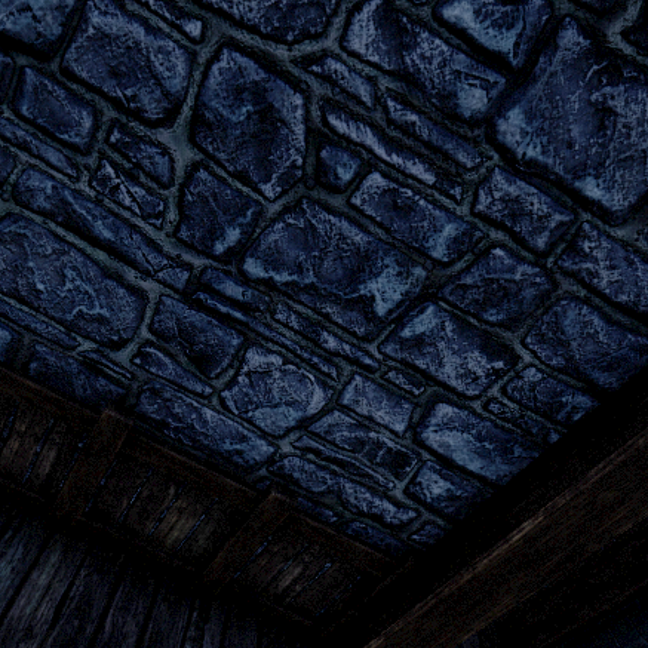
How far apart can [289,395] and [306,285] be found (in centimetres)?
63

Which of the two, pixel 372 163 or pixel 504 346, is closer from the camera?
pixel 372 163

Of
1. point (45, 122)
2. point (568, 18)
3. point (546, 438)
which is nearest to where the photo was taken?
point (568, 18)

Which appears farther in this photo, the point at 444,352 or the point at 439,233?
the point at 444,352

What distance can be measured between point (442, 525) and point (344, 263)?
173 centimetres

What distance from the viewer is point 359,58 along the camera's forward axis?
1.66 m

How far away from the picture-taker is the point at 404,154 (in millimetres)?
1839

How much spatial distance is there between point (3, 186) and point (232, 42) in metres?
1.19

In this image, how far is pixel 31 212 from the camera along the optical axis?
198 cm

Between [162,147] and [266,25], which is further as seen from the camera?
[162,147]

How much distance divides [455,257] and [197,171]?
1.15 meters

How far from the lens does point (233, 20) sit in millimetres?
1590

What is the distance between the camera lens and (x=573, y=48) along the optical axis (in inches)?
64.8

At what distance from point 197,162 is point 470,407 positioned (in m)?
1.74

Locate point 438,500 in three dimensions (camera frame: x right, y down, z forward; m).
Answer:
(0.61, 0.95, 2.82)

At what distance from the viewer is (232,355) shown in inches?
92.7

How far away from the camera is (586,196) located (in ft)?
6.29

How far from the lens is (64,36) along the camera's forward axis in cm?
161

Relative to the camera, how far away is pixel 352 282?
2.13m

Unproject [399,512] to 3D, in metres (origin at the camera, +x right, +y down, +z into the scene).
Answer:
(0.41, 1.05, 2.88)

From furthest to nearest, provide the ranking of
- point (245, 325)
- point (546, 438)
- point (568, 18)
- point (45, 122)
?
point (546, 438) → point (245, 325) → point (45, 122) → point (568, 18)

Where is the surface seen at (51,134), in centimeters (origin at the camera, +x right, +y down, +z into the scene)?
(-114, -79, 180)

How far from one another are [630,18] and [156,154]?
1777mm
